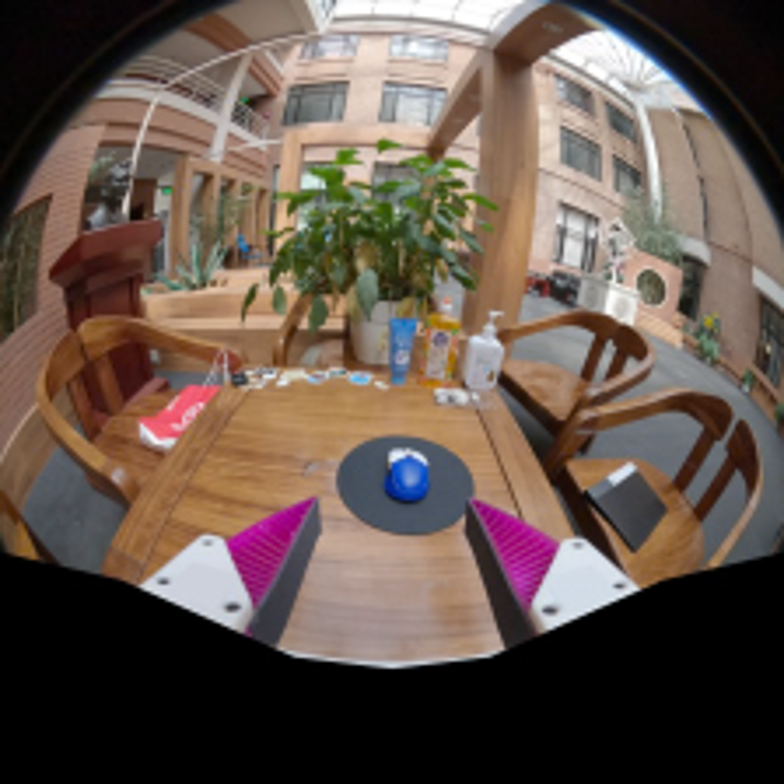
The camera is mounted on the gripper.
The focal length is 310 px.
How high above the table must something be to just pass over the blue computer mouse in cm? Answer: ~5 cm.
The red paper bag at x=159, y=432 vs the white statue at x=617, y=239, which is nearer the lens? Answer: The red paper bag.
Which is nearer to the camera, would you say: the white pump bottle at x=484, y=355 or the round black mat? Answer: The round black mat.
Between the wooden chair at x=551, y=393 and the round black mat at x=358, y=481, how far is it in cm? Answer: ~100 cm.
